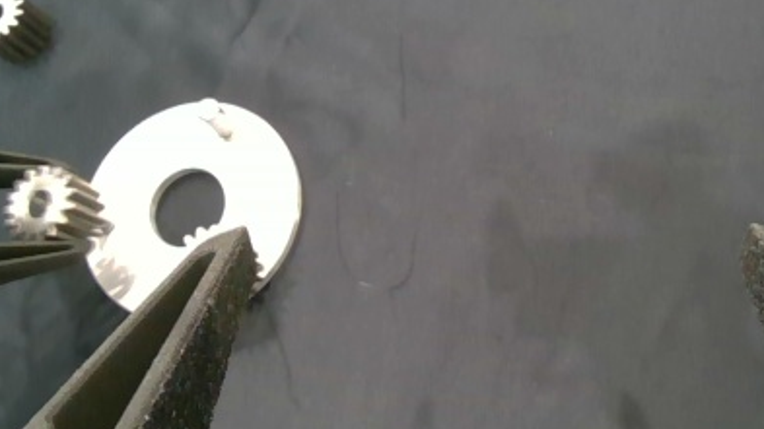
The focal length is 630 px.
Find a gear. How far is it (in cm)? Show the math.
Position in the image: (51, 202)
Edges: (56, 167), (58, 237)
Span in pixels = sqrt((58 - 56)**2 + (237 - 167)**2) = 70 px
Physical span ~ 3.8 cm
Depth = focal length * physical span / span in pixels = 630 * 3.8 / 70 = 34.2 cm
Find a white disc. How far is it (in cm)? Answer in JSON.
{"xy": [177, 146], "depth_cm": 39.1}
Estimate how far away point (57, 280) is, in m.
0.39
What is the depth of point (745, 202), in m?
0.34
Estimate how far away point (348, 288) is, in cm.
35.8
